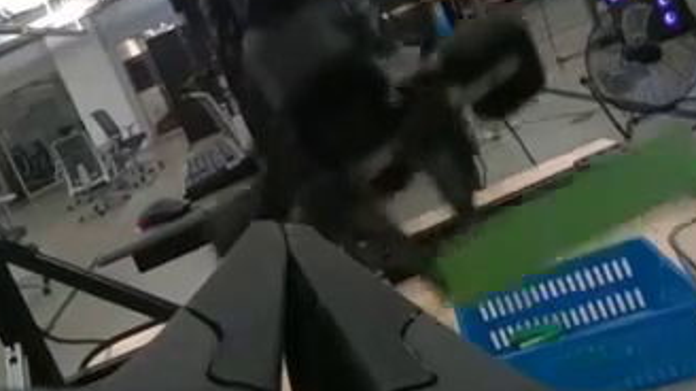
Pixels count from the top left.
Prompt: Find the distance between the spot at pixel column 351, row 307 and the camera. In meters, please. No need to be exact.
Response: 0.08 meters

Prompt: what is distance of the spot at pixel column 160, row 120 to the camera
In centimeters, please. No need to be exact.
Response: 450 centimeters

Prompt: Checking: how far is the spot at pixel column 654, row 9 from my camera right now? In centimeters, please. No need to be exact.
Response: 359 centimeters

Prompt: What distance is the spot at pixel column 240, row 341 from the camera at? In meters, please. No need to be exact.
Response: 0.07 meters

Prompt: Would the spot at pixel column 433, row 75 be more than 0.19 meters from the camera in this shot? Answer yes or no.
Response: Yes

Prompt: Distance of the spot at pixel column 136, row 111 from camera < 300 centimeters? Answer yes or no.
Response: No

